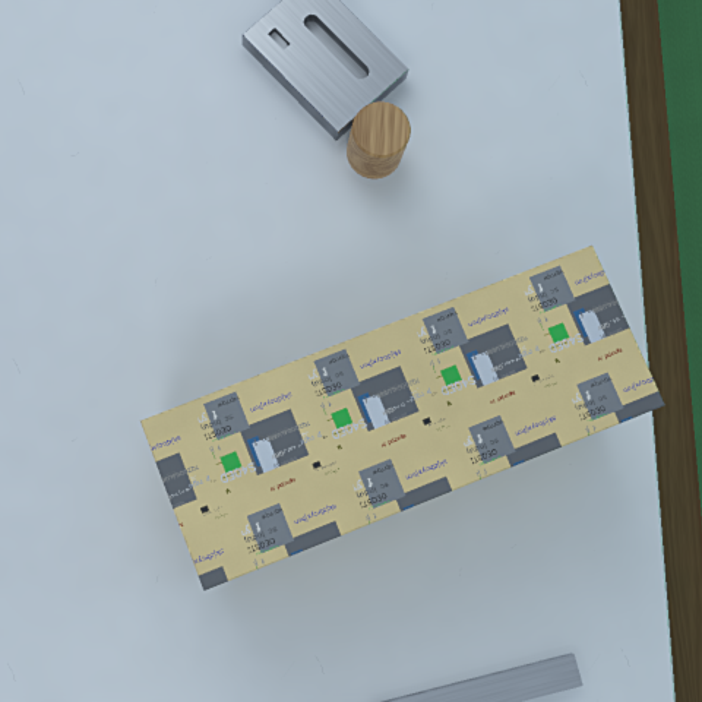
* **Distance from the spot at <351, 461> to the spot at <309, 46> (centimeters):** 28.6 centimeters
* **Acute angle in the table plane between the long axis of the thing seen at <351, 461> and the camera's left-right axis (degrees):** 22 degrees
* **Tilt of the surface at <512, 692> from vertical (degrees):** 90 degrees
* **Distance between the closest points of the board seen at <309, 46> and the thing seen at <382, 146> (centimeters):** 0.5 centimeters
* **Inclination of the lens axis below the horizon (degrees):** 80 degrees
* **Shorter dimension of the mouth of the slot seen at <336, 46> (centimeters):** 1.1 centimeters
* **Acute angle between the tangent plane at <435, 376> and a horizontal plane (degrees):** 0 degrees
